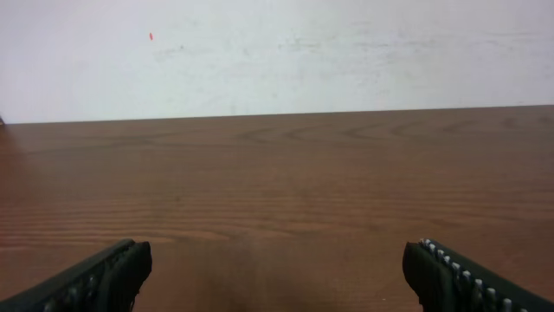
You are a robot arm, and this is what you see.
**Question:** Taking 270 mm as the threshold, is the spot at x=161, y=88 beyond it from the camera? Write 1 for yes and 0 for no.
**Answer:** 1

**Question:** Now determine: the spot at x=432, y=247 or the spot at x=80, y=22, which is farther from the camera?
**Answer:** spot at x=80, y=22

**Question:** Compute the depth of the spot at x=460, y=164 in camera coordinates. Measure in millimeters. Digits only.
**Answer:** 443

**Question:** Please report the distance between the lens and the spot at x=398, y=135. Measure in millimeters. Digits only.
**Answer:** 528

**Question:** Between the spot at x=450, y=100 and the spot at x=467, y=267, what's closest to the camera?
**Answer:** spot at x=467, y=267

**Question:** dist the spot at x=161, y=88 to the spot at x=460, y=164 (millimeters)? Digits only.
**Answer:** 561

